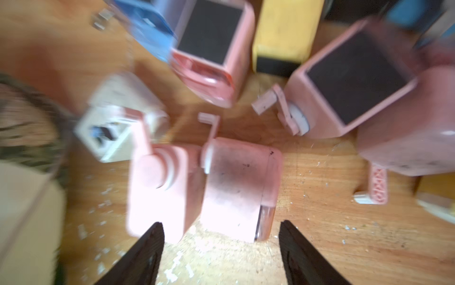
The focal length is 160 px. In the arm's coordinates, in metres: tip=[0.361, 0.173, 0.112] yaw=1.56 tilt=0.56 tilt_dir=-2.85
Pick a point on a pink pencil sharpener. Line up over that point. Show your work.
Pink pencil sharpener: pixel (361, 73)
Spot straight below the gripper: (232, 206)
Gap right in the image ~ 0.088 m
Gap up in the image ~ 0.092 m
Image right, in the arm's axes = (cos(yaw), sin(yaw)) = (cos(1.56), sin(1.56)) = (0.011, 1.000)
Image up, in the arm's axes = (-sin(yaw), cos(yaw)) = (-1.000, 0.011)
Move = gap right * image right + gap up * image up = 0.088 * (0.011, 1.000) + 0.092 * (-1.000, 0.011) = (-0.091, 0.089) m
New position = tip + move = (0.361, 0.173) + (-0.091, 0.089) = (0.270, 0.262) m
Length of the move = sqrt((-0.091)**2 + 0.089**2) = 0.127 m
Already lined up (within 0.02 m)? 0.127 >= 0.02, so no
